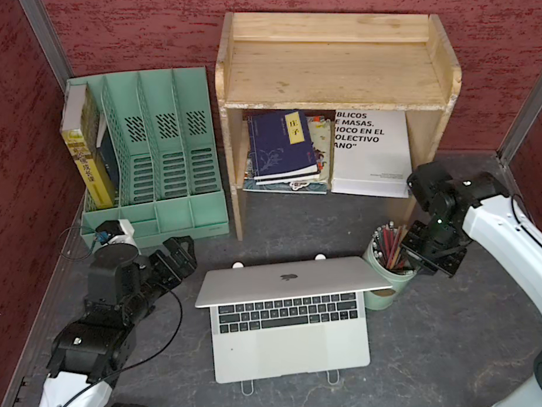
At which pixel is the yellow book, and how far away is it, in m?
(80, 124), 0.912 m
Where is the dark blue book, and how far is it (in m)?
(281, 144), 0.908 m
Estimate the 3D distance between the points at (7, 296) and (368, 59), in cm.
86.2
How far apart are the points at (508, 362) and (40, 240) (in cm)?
106.2
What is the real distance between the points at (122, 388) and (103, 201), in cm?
44.8
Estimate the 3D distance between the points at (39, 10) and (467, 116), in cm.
108.4
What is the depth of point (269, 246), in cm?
103.6
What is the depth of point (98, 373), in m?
0.490
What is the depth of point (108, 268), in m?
0.534
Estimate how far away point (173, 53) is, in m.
1.026
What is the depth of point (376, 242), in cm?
82.7
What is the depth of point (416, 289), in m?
0.963
